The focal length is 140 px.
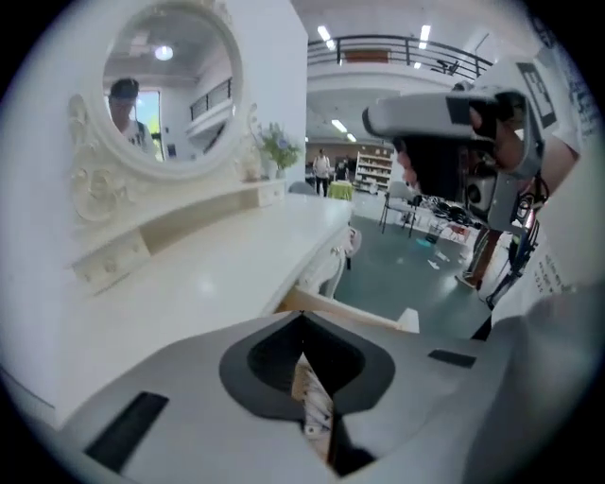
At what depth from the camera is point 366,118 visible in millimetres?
86

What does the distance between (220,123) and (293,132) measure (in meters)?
0.52

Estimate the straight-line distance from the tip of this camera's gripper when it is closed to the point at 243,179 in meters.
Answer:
0.55

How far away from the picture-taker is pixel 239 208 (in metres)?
0.51

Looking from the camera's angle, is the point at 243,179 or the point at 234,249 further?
the point at 243,179

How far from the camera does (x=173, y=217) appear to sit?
30.0cm

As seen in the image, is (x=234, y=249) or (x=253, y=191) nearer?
(x=234, y=249)

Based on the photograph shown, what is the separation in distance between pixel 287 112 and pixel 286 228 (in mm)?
743

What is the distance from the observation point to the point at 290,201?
0.60m

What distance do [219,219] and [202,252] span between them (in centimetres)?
18.2

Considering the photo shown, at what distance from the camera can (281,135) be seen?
50.7cm

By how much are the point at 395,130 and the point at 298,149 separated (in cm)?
61.1

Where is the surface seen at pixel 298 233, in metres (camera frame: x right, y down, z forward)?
(-0.009, -0.024, 0.355)

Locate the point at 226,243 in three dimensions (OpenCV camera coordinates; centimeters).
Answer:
(-17.2, 0.2, 30.3)

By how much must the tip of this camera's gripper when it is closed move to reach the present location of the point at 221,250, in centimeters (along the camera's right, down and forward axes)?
(-17.9, -3.8, 17.1)

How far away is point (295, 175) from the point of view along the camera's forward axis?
94.0 centimetres

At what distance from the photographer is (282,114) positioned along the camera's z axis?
1.980ft

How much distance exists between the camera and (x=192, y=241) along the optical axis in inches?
11.85

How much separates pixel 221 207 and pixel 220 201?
19mm

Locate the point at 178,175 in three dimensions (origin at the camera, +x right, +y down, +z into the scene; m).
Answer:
(-0.339, -0.185, 0.297)

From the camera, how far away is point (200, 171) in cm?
35.6

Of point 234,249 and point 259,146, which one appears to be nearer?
point 234,249

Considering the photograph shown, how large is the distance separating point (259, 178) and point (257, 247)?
38.6 cm

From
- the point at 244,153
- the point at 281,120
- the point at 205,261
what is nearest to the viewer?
the point at 205,261

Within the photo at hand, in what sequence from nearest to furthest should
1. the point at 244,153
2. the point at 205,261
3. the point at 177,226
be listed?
the point at 205,261 → the point at 177,226 → the point at 244,153
